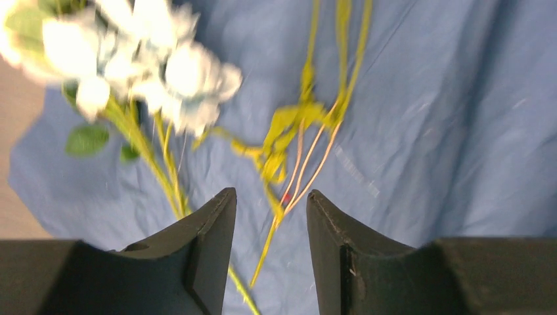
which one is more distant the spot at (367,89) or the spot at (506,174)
spot at (367,89)
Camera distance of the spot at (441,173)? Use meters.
0.220
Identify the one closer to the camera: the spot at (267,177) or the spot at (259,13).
spot at (259,13)
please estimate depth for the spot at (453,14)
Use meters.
0.184
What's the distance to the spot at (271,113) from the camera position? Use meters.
0.236
